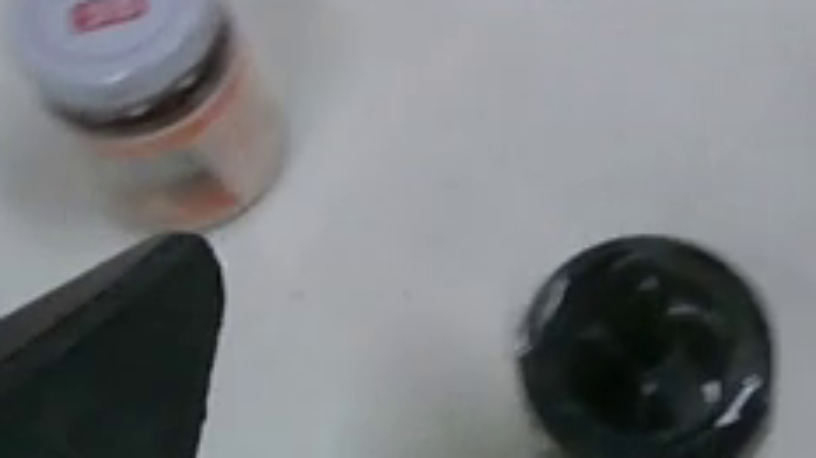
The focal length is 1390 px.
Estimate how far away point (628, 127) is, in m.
0.482
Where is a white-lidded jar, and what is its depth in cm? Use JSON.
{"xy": [120, 29], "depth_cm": 39.6}
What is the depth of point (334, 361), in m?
0.439
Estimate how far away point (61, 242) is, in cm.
46.5
